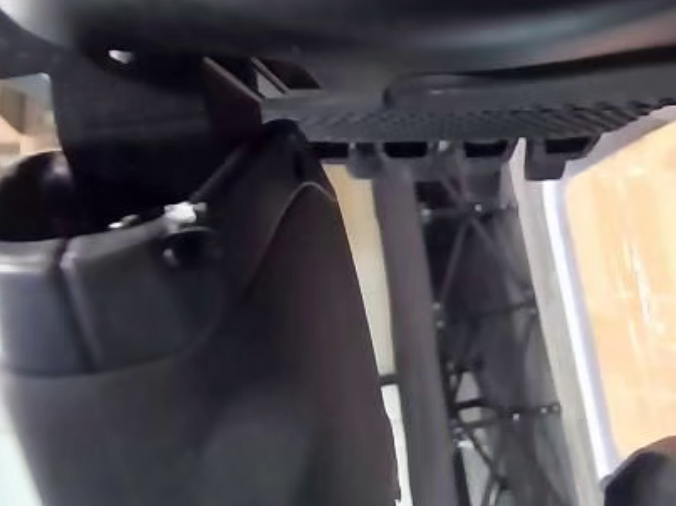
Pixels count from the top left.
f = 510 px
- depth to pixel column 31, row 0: 5.7cm.
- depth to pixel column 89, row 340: 5.1cm.
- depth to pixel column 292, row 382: 6.2cm.
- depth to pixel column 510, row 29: 4.9cm.
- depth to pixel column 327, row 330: 6.8cm.
